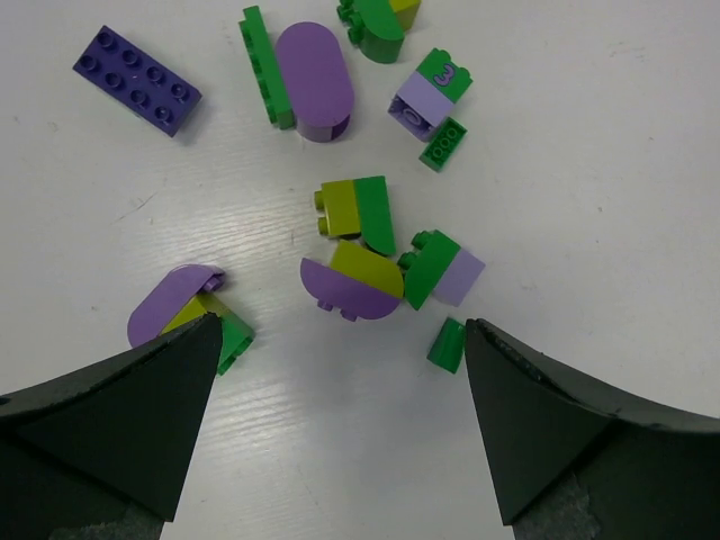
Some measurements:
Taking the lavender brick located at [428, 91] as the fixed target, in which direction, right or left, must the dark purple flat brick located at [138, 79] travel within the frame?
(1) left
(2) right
2
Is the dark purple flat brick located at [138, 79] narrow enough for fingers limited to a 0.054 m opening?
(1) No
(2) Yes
2
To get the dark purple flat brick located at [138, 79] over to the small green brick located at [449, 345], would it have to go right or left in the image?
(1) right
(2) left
1
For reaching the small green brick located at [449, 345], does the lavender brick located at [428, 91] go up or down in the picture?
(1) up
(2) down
2
